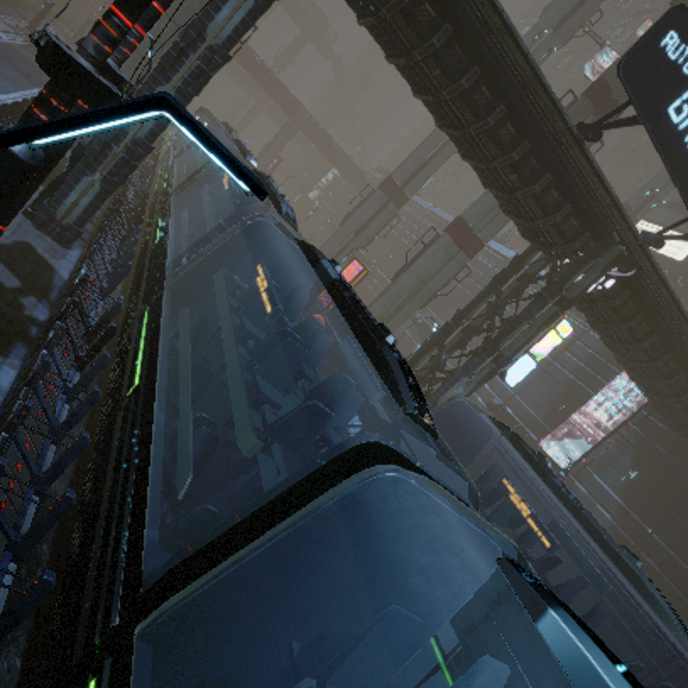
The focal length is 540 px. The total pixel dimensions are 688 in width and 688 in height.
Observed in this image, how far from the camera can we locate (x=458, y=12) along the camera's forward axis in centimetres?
1395

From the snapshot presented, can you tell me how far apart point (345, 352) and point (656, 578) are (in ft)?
72.7

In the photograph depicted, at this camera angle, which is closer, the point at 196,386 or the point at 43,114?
the point at 43,114

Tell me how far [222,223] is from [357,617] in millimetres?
11243

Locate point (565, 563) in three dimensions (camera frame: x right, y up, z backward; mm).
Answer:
(11012, -11001, -27196)

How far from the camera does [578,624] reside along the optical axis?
3.47 m

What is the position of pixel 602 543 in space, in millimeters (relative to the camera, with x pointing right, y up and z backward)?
(4795, -3723, -10166)

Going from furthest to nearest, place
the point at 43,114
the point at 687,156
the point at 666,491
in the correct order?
the point at 666,491 > the point at 687,156 > the point at 43,114

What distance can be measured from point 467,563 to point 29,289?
1081 centimetres

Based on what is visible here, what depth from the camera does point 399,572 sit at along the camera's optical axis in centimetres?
498

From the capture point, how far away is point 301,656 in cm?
417

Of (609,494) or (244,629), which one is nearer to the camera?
(244,629)

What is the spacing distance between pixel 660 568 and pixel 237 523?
2598 cm

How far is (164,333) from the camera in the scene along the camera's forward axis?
9.81m

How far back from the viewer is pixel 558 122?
15.9 metres

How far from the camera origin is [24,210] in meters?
14.0

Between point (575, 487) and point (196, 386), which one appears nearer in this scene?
point (196, 386)

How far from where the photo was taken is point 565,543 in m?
12.0

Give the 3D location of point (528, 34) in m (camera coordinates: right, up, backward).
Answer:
(11.66, 19.63, -35.19)

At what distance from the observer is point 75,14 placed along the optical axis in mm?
65909

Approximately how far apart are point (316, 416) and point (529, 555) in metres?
8.06

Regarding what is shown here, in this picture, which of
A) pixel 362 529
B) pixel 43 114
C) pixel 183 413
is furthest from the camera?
pixel 183 413

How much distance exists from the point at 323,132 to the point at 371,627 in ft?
240
